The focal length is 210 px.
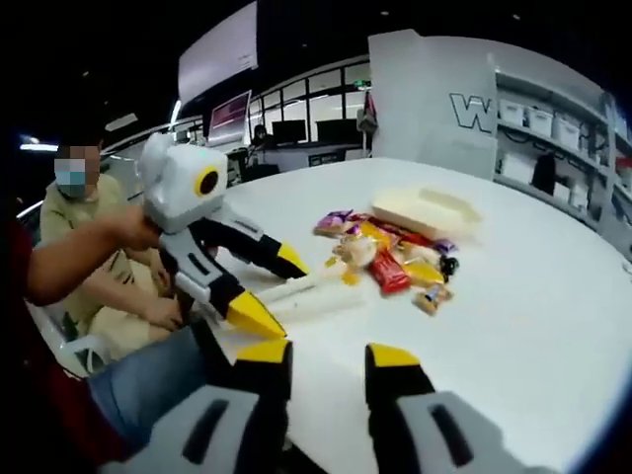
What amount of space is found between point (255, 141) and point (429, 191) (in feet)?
10.01

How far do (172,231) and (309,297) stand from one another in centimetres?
14.2

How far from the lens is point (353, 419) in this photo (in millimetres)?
97

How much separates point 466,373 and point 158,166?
0.938 feet

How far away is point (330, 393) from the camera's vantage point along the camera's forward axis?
11.5 centimetres

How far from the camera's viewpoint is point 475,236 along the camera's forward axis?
29.3 cm

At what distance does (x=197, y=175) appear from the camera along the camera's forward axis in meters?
0.13

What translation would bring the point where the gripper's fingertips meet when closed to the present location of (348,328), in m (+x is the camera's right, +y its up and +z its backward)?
(0.006, -0.012, -0.037)

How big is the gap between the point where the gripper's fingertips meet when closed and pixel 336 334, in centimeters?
3.5

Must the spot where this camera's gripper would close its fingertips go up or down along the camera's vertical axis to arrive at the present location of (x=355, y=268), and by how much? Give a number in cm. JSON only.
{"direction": "up", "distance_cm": 3.4}

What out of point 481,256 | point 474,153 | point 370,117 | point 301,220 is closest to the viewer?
point 481,256

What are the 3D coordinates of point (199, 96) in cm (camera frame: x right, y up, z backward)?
(-55.0, 66.1, -58.2)

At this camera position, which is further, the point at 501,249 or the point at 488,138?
the point at 488,138

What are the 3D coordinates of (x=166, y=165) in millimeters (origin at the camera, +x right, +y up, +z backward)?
(-125, 65, -115)

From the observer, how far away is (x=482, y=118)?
1517 mm

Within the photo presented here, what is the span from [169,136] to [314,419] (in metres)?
0.24

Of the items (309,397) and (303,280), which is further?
(303,280)

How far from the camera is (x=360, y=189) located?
52.7 cm

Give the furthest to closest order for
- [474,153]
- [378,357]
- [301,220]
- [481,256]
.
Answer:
[474,153]
[301,220]
[481,256]
[378,357]

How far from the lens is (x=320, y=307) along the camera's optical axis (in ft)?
0.61

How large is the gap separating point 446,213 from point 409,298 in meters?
0.26

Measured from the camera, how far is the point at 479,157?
0.81m

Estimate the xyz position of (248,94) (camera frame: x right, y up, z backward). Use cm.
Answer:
(-30.4, 59.8, -59.1)

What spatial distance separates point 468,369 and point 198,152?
0.28m

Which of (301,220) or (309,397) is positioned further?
(301,220)

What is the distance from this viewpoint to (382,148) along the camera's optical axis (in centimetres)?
239.9

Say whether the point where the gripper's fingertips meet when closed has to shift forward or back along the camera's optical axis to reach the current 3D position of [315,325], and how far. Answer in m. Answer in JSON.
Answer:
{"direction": "forward", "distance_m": 0.041}
